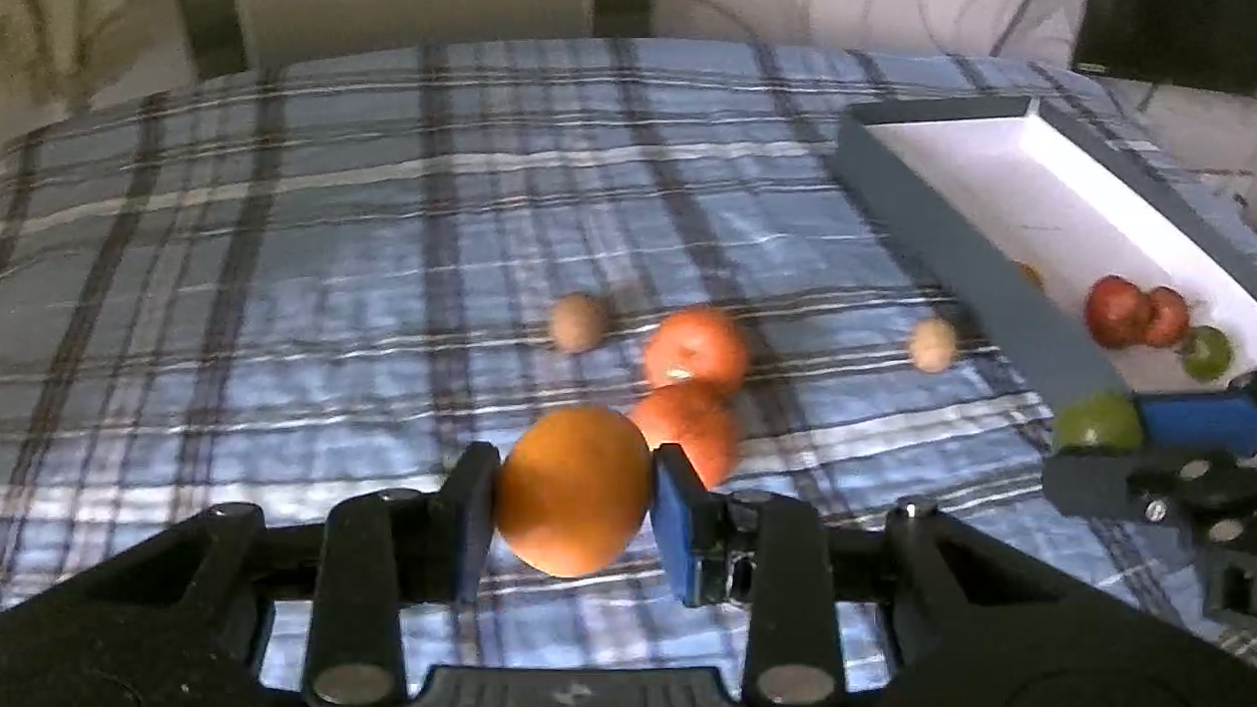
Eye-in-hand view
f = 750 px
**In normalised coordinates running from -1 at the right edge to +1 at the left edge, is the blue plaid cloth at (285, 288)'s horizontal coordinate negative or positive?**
positive

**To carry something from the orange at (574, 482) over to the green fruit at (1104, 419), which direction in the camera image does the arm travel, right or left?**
right

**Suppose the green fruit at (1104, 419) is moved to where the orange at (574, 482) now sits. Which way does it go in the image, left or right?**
left

